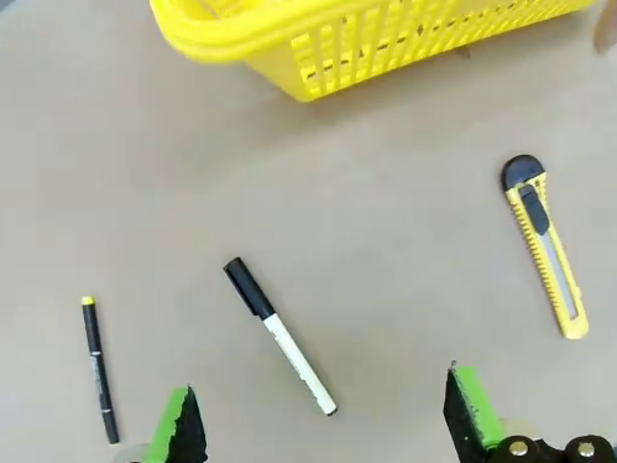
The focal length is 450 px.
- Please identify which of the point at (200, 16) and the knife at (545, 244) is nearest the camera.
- the point at (200, 16)
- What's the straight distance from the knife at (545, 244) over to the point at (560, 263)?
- around 1.9 cm
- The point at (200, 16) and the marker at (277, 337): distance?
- around 22.9 cm
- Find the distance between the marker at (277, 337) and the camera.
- around 32.0 cm
